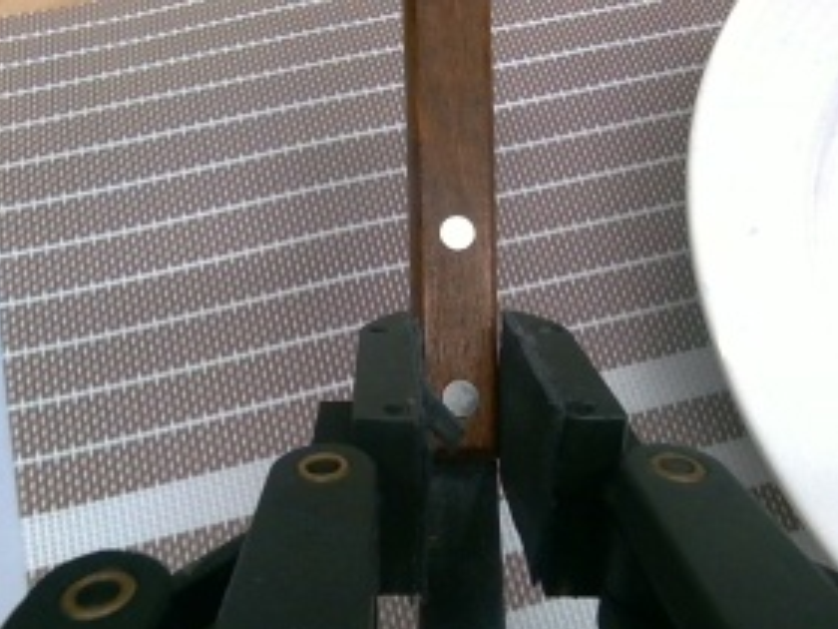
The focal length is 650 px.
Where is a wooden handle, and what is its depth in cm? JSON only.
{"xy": [438, 295], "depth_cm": 9.7}
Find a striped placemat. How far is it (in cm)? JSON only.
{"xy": [196, 133], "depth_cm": 17.0}
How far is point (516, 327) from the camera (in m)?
0.092
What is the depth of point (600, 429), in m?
0.074
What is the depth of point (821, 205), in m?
0.147
